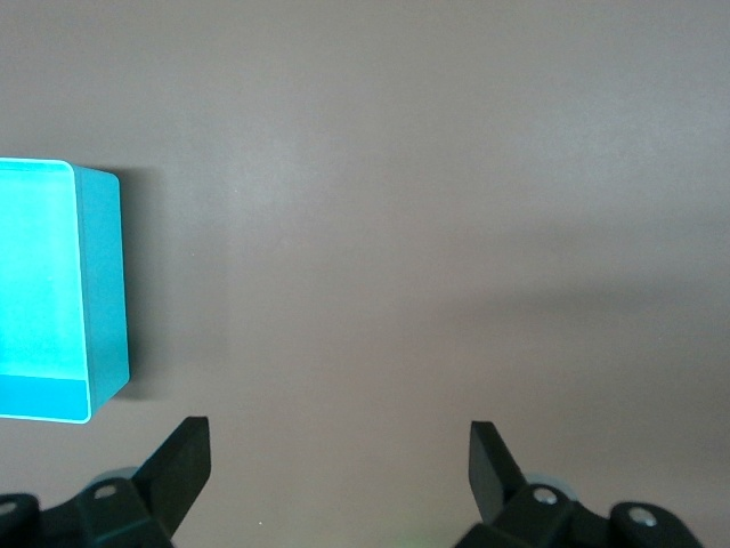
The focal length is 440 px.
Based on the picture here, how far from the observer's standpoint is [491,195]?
1.866 ft

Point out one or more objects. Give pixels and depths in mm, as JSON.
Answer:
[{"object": "bin", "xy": [103, 284], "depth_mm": 576}]

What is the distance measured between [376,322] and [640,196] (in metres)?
0.38

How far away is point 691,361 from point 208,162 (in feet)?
2.29

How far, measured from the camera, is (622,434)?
610 millimetres

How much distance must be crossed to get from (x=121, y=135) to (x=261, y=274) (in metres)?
0.26

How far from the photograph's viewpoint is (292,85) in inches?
22.13

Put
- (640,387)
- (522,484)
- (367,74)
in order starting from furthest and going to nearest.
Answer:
(640,387), (367,74), (522,484)

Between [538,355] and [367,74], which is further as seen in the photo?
[538,355]

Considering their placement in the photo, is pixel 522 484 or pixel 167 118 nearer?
pixel 522 484

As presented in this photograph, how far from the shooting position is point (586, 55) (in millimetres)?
534

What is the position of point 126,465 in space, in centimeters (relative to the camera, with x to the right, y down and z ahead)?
(-37.1, 28.5, 67.1)

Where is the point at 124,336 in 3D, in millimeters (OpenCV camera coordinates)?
(-348, 82, 627)

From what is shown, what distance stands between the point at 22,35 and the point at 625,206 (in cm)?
81.1

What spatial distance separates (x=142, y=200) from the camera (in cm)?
60.1

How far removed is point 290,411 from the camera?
0.64 meters

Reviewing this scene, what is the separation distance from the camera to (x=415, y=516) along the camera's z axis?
65.2 cm

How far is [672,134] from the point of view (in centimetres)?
54.2
